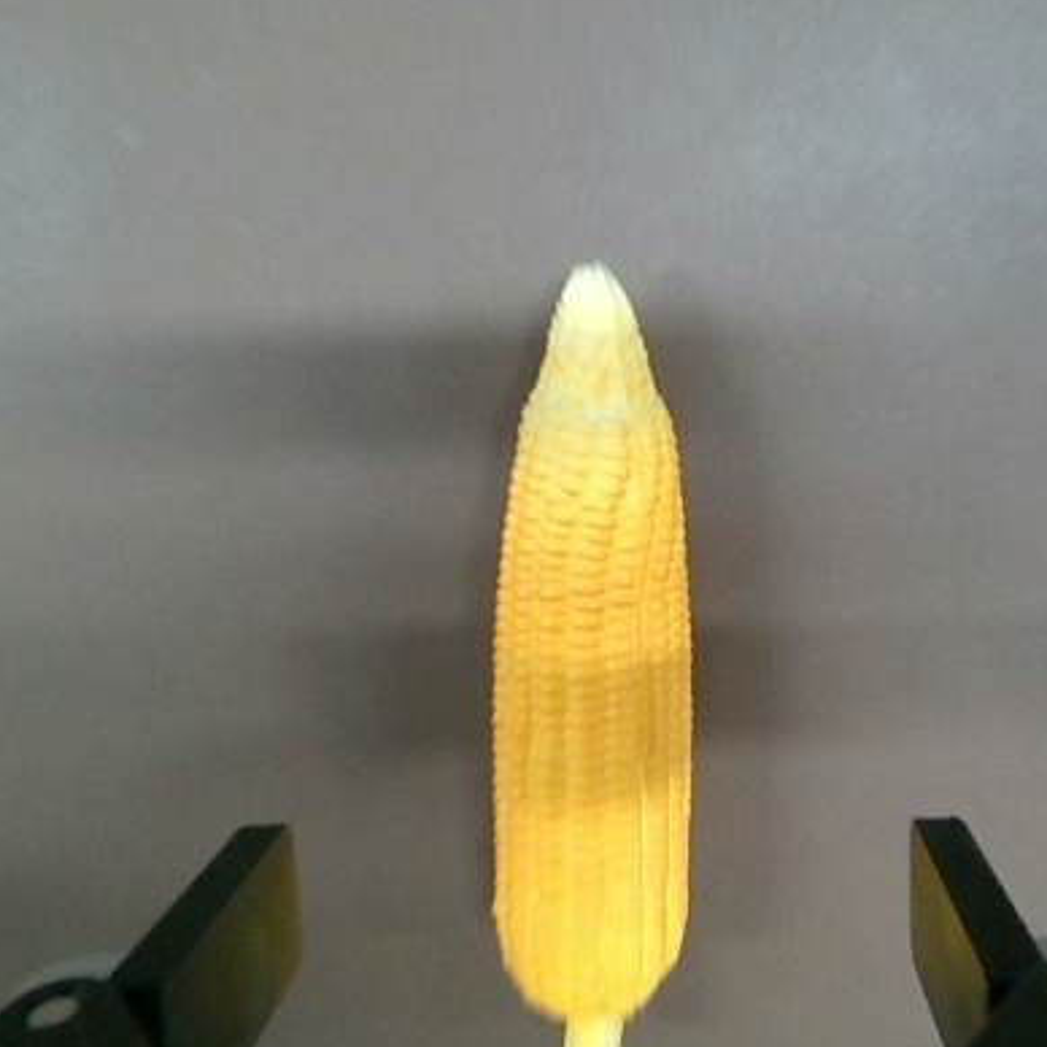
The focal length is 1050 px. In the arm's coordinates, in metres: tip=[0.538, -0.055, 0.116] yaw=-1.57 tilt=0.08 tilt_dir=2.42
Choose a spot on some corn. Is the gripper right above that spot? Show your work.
Corn: at (597, 670)
Where the gripper would land: (643, 655)
Offset right in the picture ≈ -0.010 m
Offset up in the picture ≈ -0.003 m
Picture right, in the arm's axes = (cos(yaw), sin(yaw)) = (cos(-1.57), sin(-1.57)) = (0.001, -1.000)
Picture up, in the arm's axes = (-sin(yaw), cos(yaw)) = (1.000, 0.001)
Move = offset right * picture right + offset up * picture up = -0.010 * (0.001, -1.000) + (-0.003) * (1.000, 0.001) = (-0.003, 0.010) m
New position = tip + move = (0.538, -0.055) + (-0.003, 0.010) = (0.535, -0.045) m
Length of the move = sqrt((-0.003)^2 + 0.010^2) = 0.010 m
Lined up (within 0.02 m)? 0.010 < 0.02, so yes
